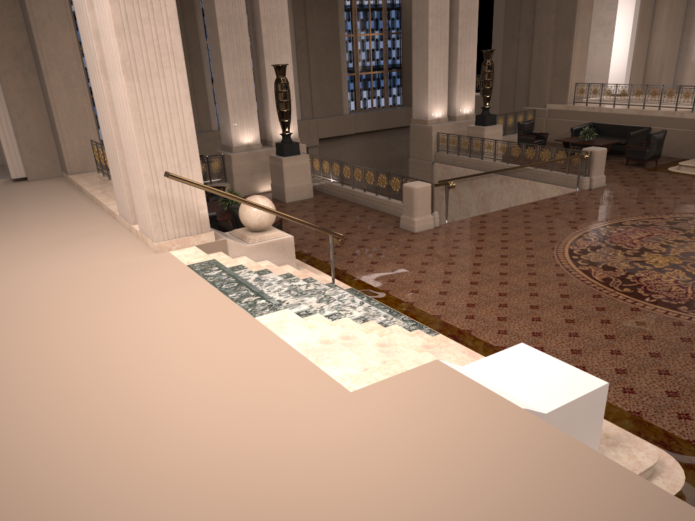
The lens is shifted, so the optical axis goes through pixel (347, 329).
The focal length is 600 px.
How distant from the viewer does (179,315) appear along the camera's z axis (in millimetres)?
5414

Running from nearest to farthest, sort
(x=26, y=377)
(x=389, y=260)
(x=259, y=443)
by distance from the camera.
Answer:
(x=259, y=443) → (x=26, y=377) → (x=389, y=260)

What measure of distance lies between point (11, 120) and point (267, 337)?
9505mm

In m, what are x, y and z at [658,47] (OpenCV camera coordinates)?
(10.48, -9.47, 20.13)

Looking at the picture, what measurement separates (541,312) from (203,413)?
4857mm

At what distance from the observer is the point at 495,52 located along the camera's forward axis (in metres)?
20.0

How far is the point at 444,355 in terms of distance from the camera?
18.2 ft

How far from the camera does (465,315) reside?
291 inches

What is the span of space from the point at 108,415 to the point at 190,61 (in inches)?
705

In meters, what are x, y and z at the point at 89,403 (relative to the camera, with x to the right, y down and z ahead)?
(-1.77, 0.51, 4.11)

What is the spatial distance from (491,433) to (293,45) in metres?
20.2

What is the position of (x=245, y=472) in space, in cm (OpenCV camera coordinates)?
(-57, 80, 335)

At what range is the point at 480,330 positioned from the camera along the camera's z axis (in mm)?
6998

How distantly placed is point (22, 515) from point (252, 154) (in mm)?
11822

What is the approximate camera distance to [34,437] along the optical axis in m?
3.77

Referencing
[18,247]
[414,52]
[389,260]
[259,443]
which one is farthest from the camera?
[414,52]

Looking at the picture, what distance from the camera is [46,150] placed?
11.8 m

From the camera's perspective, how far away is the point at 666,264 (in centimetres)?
864

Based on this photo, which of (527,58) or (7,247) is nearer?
(7,247)

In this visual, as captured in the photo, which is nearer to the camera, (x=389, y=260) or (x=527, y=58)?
(x=389, y=260)

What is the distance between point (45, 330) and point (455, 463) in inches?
152

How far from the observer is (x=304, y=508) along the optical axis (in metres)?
3.07

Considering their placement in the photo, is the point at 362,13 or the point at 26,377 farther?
the point at 362,13
